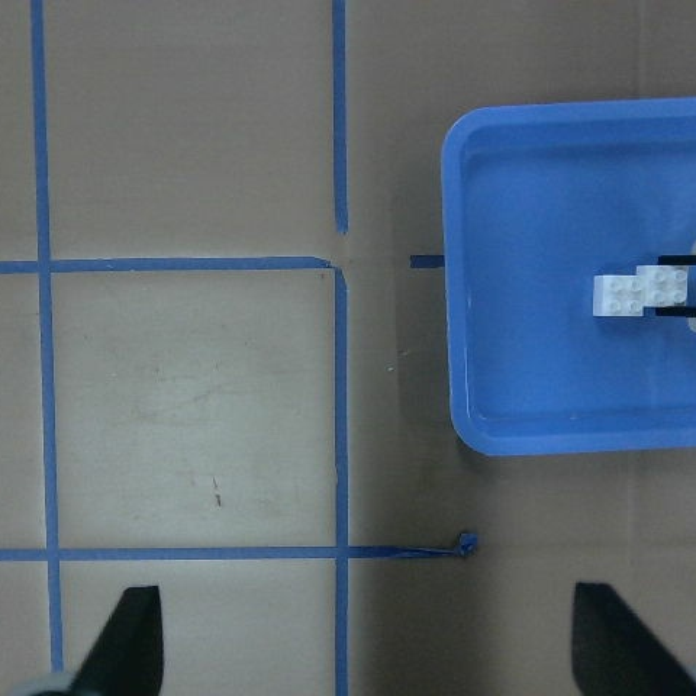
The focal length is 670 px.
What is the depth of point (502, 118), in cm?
50.3
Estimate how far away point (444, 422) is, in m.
0.551
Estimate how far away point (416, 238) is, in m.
0.542
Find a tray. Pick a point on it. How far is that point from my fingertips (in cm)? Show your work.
Where the fingertips would meet: pixel (370, 591), depth ≈ 16.0 cm
Tray: pixel (564, 195), depth ≈ 53.8 cm
Ahead = object depth − fingertip depth = 53.8 − 16.0 = 37.8 cm
Right of the fingertips ≈ 18.5 cm
Down from the fingertips ≈ -18.2 cm
Total distance = √(ahead² + right² + down²) = √(37.8² + 18.5² + (-18.2)²) = 45.9 cm
